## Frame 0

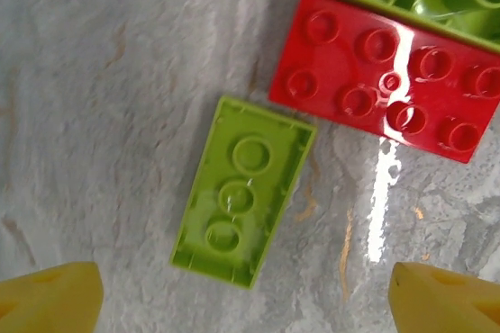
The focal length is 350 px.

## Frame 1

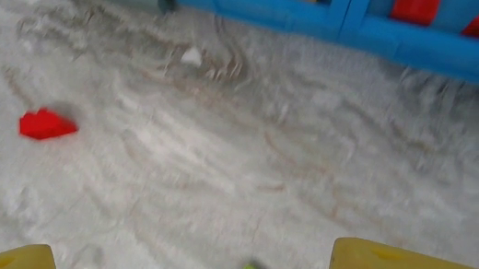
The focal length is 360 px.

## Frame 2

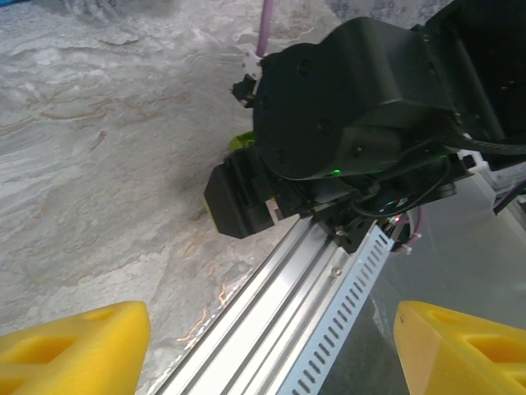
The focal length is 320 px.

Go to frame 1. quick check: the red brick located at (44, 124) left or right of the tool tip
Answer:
left
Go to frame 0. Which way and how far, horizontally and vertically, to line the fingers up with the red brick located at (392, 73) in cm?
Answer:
right by 4.1cm; up by 4.8cm
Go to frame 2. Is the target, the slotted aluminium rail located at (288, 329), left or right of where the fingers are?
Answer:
right
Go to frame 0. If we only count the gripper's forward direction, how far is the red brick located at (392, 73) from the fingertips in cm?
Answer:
2.9cm
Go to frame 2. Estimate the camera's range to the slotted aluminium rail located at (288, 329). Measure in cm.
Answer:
33.3cm
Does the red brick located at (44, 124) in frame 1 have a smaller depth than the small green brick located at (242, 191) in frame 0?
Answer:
nope
